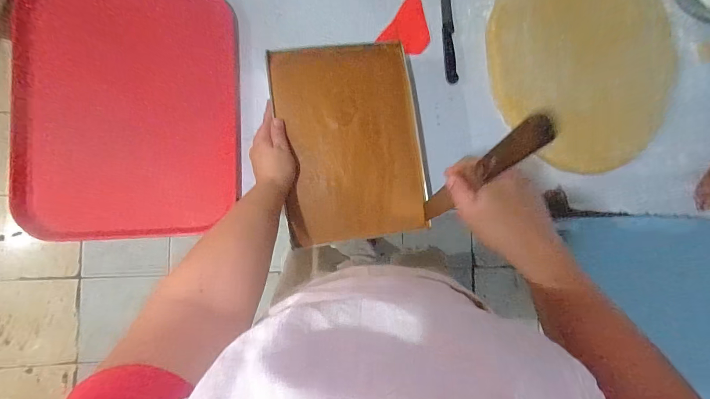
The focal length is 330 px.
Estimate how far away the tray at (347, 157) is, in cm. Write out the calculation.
Edge pixels: (334, 46), (360, 239)
True size ≈ 32.8 cm
Size in the image = √((360 - 334)² + (239 - 46)²) = 195 px
Distance from the camera = focal length · true size / size in the image = 330 · 32.8 / 195 = 55.5 cm
